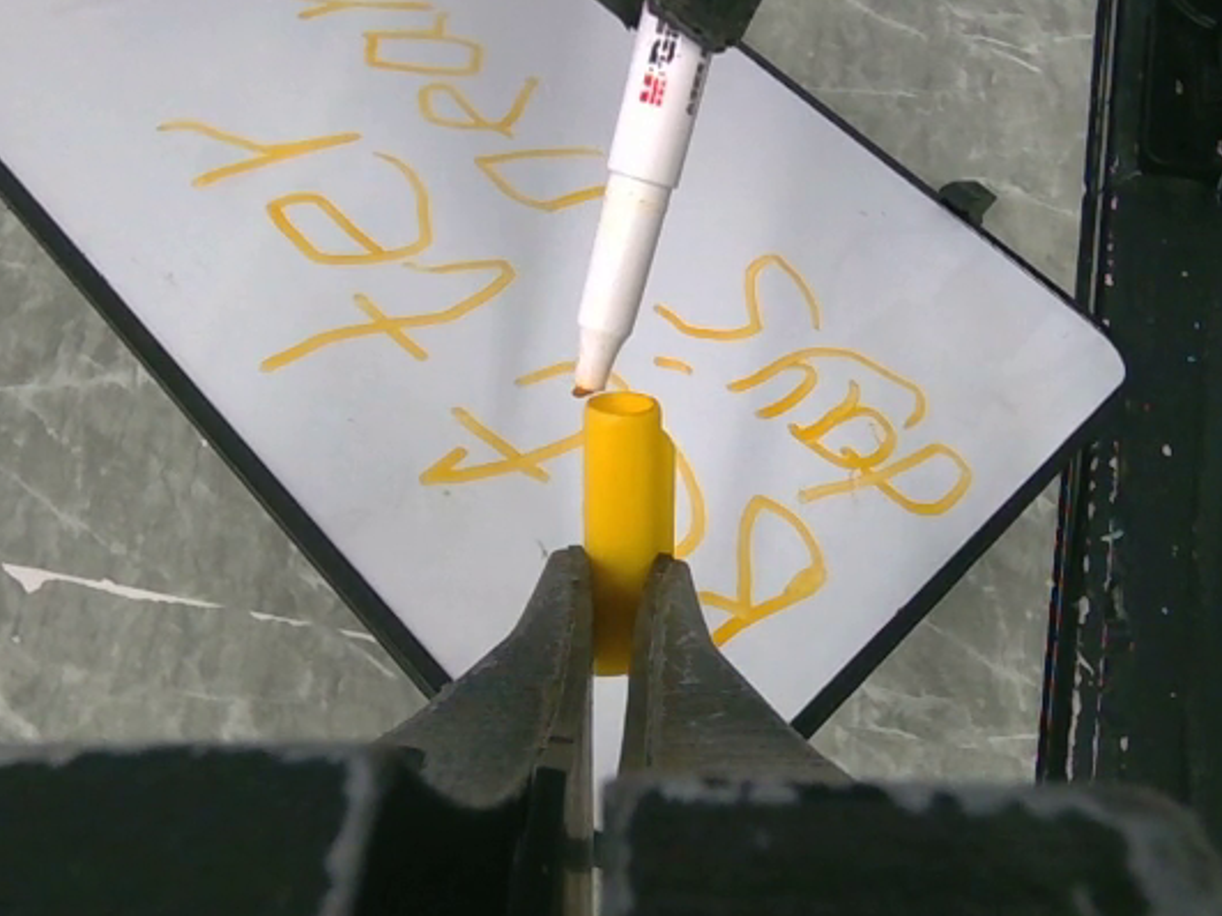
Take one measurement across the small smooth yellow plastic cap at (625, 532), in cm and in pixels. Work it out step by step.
Actual size ~ 1.2 cm
Endpoints: (585, 532), (673, 532)
Size in pixels = 673 - 585 = 88 px
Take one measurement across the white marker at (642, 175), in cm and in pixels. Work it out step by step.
Actual size ~ 4.7 cm
Endpoints: (595, 389), (676, 29)
Size in pixels = sqrt((676 - 595)**2 + (389 - 29)**2) = 369 px
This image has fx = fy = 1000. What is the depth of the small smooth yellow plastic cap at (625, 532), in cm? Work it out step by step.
Depth = focal length * actual size / size in pixels = 1000 * 1.2 / 88 = 13.6 cm
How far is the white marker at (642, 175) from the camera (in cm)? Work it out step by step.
Depth = focal length * actual size / size in pixels = 1000 * 4.7 / 369 = 12.7 cm
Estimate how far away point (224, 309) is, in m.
0.255
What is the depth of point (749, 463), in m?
0.280
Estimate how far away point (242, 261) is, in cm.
26.7
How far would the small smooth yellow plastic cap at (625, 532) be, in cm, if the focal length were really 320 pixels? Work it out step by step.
Depth = focal length * actual size / size in pixels = 320 * 1.2 / 88 = 4.4 cm
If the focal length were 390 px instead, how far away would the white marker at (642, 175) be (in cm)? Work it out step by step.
Depth = focal length * actual size / size in pixels = 390 * 4.7 / 369 = 5.0 cm
